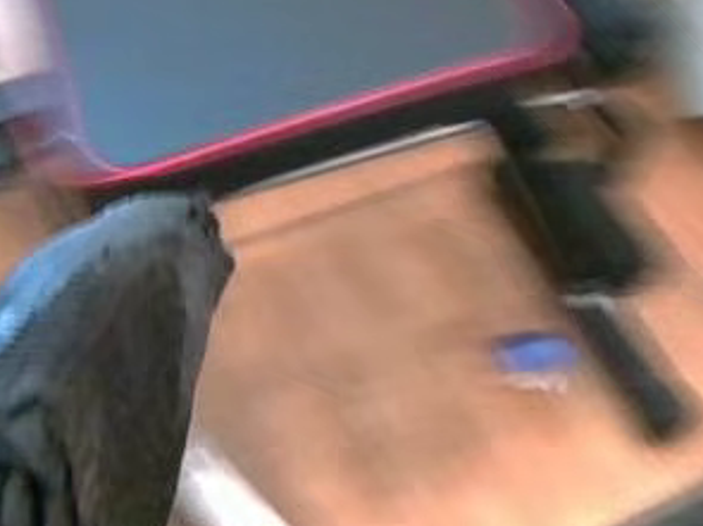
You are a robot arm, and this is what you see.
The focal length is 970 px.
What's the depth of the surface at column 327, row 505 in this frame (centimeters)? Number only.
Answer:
84
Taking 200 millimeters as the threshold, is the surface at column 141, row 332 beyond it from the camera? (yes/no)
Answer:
No
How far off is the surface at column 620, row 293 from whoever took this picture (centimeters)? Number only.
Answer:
89
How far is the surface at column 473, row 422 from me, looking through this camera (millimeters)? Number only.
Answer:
871
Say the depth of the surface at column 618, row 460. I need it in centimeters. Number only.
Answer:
85
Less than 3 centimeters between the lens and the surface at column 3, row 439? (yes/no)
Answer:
No
